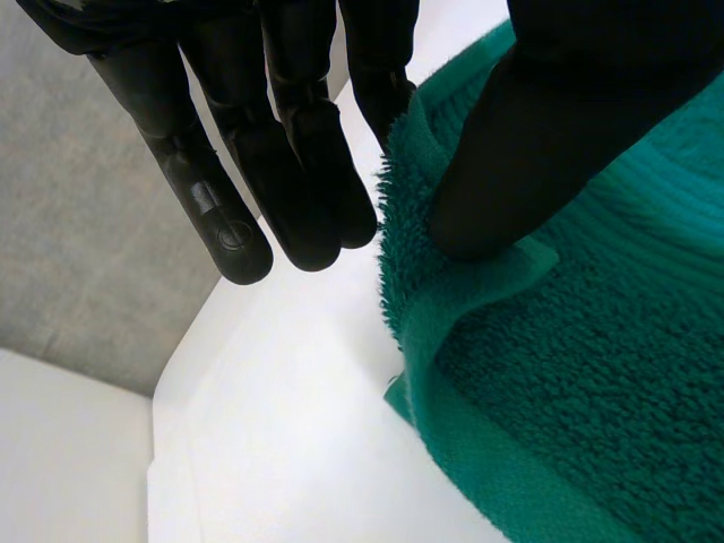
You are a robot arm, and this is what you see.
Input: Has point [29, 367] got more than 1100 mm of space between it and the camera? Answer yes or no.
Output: No
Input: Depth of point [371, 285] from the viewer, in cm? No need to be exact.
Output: 31 cm
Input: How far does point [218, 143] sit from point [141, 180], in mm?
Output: 105 mm
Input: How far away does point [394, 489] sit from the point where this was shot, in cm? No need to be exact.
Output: 21 cm
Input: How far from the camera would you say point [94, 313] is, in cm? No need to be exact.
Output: 56 cm
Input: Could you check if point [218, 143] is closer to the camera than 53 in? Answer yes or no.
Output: Yes
